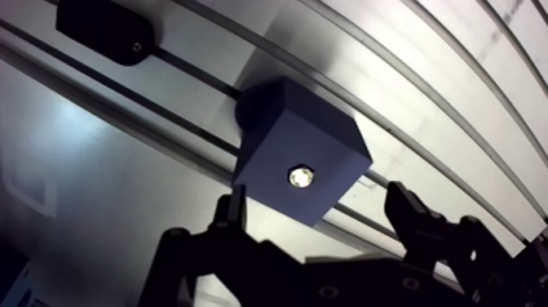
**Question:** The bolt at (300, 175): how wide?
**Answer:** 1.8 centimetres

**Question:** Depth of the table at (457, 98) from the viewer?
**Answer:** 24.8 centimetres

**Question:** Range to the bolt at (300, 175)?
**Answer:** 21.7 centimetres

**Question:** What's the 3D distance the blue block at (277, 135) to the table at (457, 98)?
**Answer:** 18.2 centimetres

